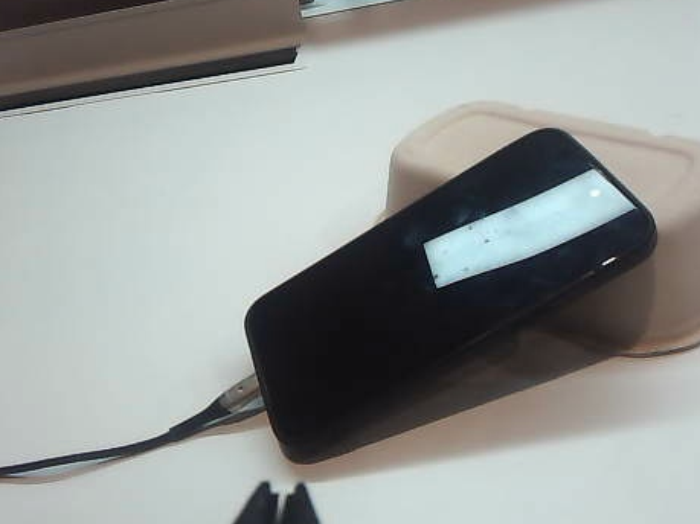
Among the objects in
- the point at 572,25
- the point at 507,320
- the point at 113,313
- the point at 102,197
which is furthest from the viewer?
the point at 572,25

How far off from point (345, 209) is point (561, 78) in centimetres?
20.6

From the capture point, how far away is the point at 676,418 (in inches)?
9.89

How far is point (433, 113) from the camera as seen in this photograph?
49.5 cm

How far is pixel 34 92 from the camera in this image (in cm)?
73.0

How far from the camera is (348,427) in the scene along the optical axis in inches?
10.22

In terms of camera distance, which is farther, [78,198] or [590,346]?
[78,198]

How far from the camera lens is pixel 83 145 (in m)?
0.579

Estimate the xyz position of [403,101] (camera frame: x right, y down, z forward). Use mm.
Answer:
(41, -122, 524)

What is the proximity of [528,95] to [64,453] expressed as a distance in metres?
0.370

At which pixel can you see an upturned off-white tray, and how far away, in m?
(676, 230), 0.262 m

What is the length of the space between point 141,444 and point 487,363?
14.7 cm

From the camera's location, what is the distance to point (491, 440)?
10.17 inches

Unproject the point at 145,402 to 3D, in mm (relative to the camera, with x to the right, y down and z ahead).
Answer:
(-91, 63, 312)

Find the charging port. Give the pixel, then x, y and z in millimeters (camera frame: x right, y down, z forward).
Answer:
(253, 381), at (-40, 50, 291)

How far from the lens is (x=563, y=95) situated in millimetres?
477

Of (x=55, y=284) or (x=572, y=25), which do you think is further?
(x=572, y=25)

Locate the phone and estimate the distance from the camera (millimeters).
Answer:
[453, 284], 267 millimeters

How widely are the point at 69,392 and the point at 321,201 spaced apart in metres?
0.180

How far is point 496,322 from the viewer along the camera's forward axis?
0.251 m
